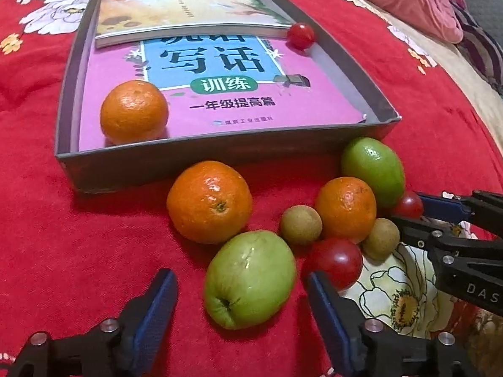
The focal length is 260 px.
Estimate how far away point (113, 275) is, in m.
0.112
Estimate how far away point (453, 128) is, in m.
0.251
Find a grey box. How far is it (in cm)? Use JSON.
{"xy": [205, 148], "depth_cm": 12.2}
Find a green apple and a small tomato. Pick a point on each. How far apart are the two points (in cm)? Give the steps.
Green apple: at (250, 278), depth ≈ 10.3 cm
Small tomato: at (301, 35), depth ≈ 21.6 cm
Gap in the image plane ≈ 20.7 cm
Depth gap = 21.6 − 10.3 = 11.3 cm
Total distance = √(gap in the image plane² + depth gap²) = √(20.7² + 11.3²) = 23.6 cm
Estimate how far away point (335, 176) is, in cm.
17.1
